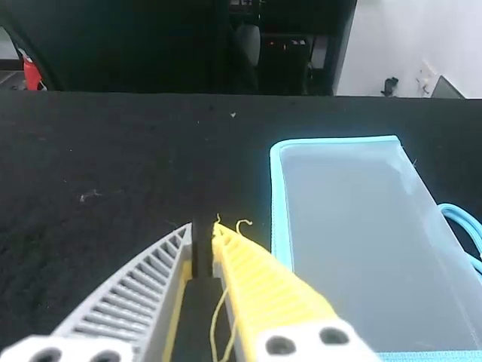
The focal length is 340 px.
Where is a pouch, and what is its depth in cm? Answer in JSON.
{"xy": [361, 234], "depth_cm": 25.4}
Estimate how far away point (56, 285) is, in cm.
24.0
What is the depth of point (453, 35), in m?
1.323
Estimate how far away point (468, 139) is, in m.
0.371
